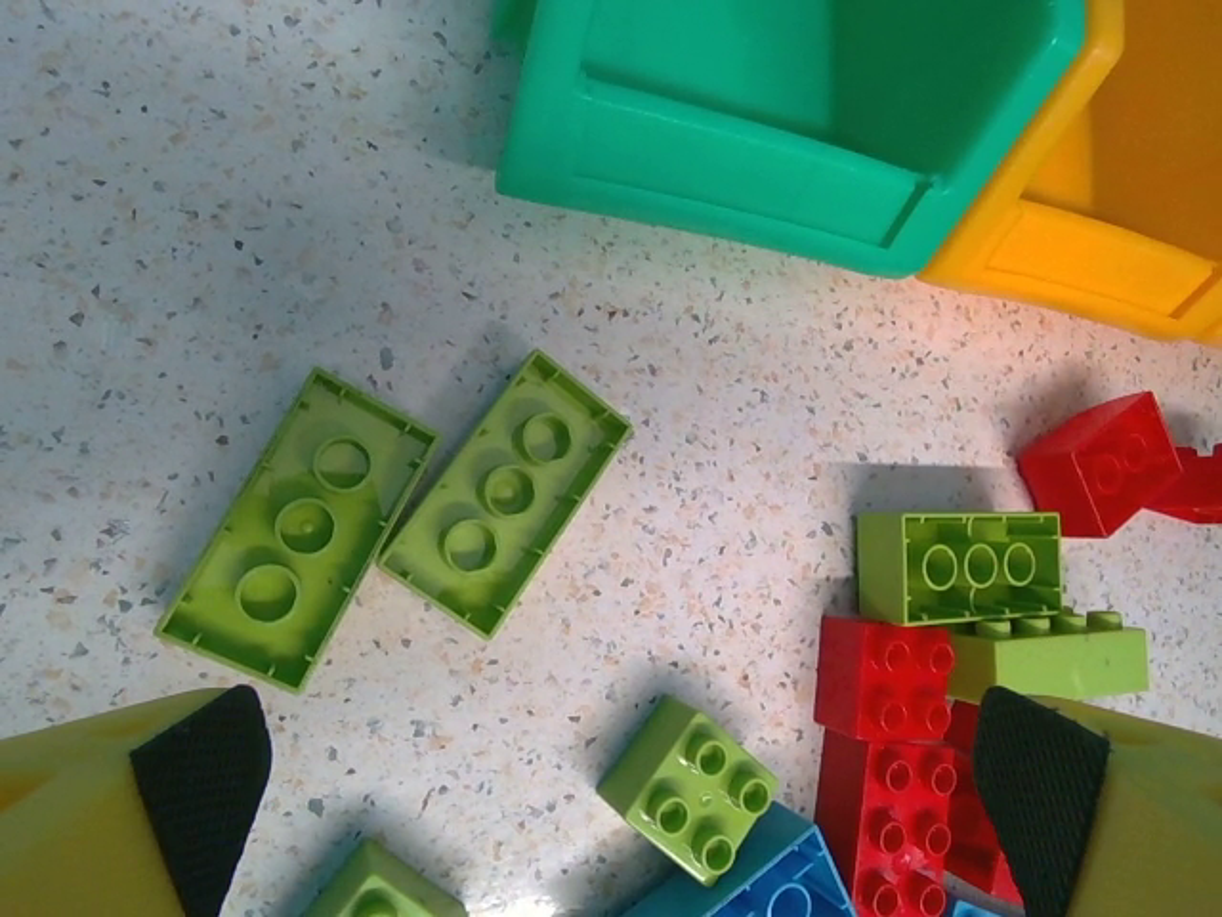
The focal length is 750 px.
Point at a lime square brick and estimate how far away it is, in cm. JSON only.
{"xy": [684, 784], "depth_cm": 18.2}
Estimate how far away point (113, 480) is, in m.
0.16
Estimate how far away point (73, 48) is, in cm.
16.2
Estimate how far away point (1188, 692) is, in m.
0.28
